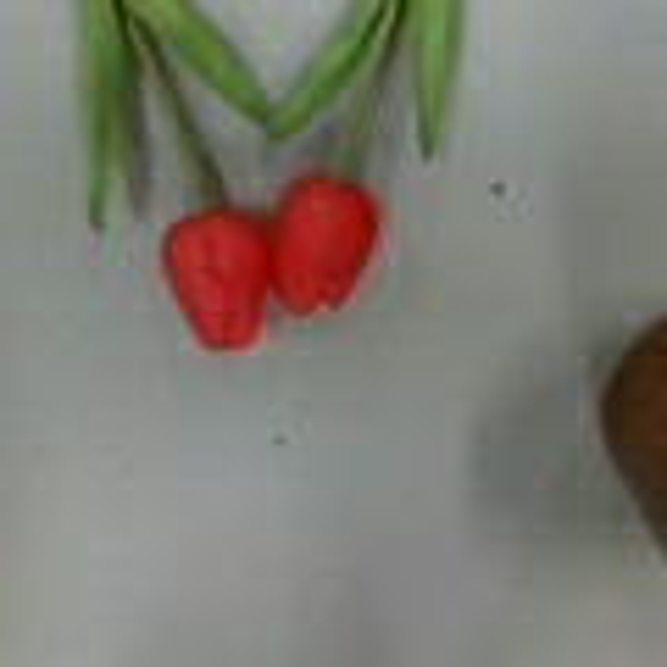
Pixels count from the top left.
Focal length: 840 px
Seen from the camera, the spot at (163, 336) lies at a depth of 30 centimetres.
The Euclidean distance from the spot at (447, 108) to the spot at (630, 425) measures 12 centimetres.
The spot at (330, 152) and the spot at (341, 186) are 2 centimetres apart.
The spot at (219, 163) has a depth from the camera of 28 centimetres.
